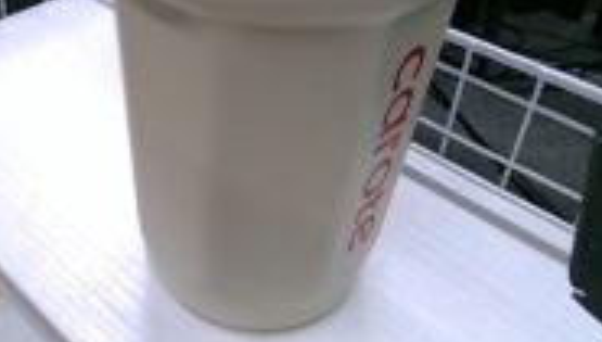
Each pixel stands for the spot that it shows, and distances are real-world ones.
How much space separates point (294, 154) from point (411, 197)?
0.362 ft

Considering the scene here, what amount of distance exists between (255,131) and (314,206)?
2.8 cm

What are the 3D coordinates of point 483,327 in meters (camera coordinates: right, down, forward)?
(0.050, 0.043, 0.219)

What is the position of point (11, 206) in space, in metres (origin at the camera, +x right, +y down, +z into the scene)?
(-0.097, 0.013, 0.228)

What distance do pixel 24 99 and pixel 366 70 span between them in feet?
0.587

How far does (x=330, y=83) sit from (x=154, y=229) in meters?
0.075

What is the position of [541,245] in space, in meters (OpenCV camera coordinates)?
(0.075, 0.023, 0.247)

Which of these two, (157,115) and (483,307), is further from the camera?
(483,307)

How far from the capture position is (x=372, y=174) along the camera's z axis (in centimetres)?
17.4

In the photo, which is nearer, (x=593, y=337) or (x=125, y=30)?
(x=125, y=30)

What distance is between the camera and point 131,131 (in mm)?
175

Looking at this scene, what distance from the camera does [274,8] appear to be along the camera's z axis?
12.6 cm

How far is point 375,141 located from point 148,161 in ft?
0.181

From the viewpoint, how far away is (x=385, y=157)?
6.83 inches

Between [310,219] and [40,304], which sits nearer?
[310,219]

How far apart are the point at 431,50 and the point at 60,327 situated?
124mm

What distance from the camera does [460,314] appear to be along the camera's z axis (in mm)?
221

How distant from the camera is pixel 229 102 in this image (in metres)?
0.145

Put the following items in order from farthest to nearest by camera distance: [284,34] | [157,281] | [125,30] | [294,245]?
1. [157,281]
2. [294,245]
3. [125,30]
4. [284,34]

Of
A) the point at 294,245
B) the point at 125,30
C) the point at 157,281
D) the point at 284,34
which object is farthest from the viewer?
the point at 157,281

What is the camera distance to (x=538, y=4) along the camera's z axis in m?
2.330

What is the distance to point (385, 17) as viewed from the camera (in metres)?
0.134

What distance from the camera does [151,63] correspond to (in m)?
0.149
